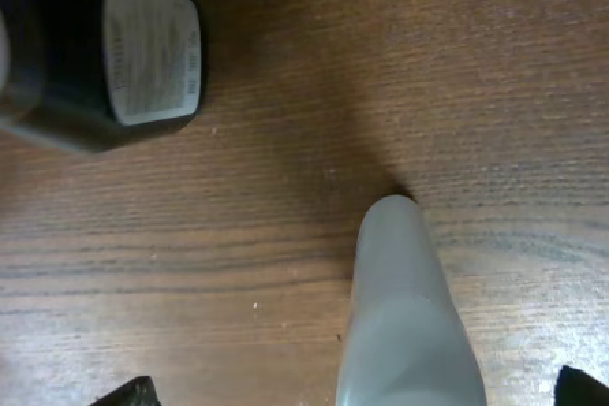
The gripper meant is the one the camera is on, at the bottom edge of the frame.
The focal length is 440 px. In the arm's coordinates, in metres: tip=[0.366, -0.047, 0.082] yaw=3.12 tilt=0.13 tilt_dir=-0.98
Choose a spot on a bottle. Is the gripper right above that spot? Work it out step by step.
Bottle: at (411, 388)
Spot straight below the gripper: (337, 401)
Offset right in the picture ≈ 0.015 m
Offset up in the picture ≈ 0.006 m
Picture right, in the arm's axes = (cos(yaw), sin(yaw)) = (cos(3.12), sin(3.12)) = (-1.000, 0.022)
Picture up, in the arm's axes = (-sin(yaw), cos(yaw)) = (-0.022, -1.000)
Move = offset right · picture right + offset up · picture up = 0.015 · (-1.000, 0.022) + 0.006 · (-0.022, -1.000) = (-0.015, -0.006) m
Target = tip + move = (0.366, -0.047) + (-0.015, -0.006) = (0.351, -0.053) m
Length of the move = √((-0.015)² + (-0.006)²) = 0.016 m
Lined up (within 0.02 m)? 0.016 < 0.02, so yes
